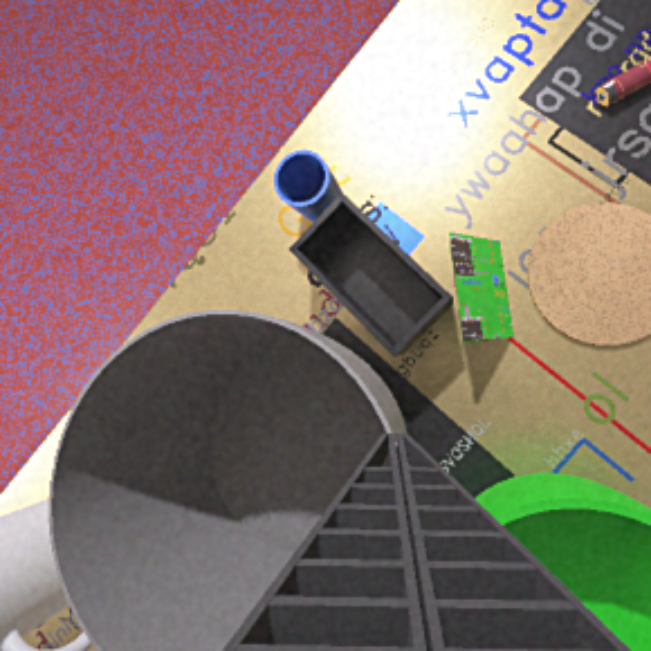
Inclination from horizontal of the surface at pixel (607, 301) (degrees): 0
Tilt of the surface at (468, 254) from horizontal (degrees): 53
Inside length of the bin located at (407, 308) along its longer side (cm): 8.8
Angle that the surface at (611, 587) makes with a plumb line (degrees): 90
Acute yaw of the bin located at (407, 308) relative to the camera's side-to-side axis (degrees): 46
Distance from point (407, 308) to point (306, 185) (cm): 11.8
